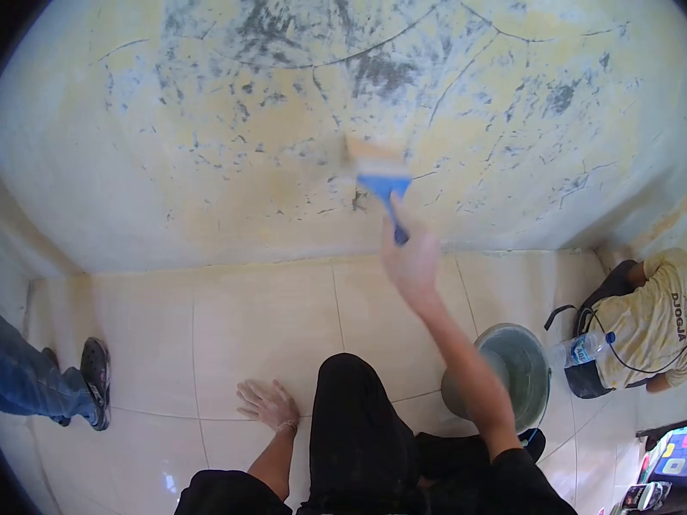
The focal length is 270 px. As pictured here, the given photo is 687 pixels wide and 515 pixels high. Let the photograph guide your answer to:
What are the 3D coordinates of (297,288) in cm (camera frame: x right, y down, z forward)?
(-12.6, 8.5, 71.1)

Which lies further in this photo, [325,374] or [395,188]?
[325,374]

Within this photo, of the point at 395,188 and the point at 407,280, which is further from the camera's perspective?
the point at 395,188

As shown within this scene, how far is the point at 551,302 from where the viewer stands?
2.602 feet

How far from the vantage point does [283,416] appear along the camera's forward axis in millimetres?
528

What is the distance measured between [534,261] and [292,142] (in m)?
0.98

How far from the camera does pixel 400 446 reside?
42.4cm

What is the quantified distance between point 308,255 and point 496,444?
2.051 feet

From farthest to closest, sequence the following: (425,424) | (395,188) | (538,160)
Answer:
(425,424)
(538,160)
(395,188)

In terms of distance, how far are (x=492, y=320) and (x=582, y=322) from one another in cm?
40.4

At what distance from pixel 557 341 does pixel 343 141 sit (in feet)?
3.20

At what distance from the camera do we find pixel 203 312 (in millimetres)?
632

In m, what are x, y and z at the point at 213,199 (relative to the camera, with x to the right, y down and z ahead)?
(-0.257, -0.114, 0.467)

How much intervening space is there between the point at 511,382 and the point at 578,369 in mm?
353

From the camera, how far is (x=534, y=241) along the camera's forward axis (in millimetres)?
804

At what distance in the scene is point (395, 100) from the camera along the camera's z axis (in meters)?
0.33

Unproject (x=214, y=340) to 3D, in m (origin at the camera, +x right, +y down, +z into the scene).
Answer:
(-0.341, 0.212, 0.608)

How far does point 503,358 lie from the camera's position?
612 mm

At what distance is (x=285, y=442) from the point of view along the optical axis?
0.43m

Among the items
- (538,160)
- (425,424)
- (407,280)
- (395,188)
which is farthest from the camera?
(425,424)

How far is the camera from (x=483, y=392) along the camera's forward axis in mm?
270

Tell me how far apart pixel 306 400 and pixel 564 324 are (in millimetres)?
969

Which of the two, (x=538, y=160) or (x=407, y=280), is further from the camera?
(x=538, y=160)
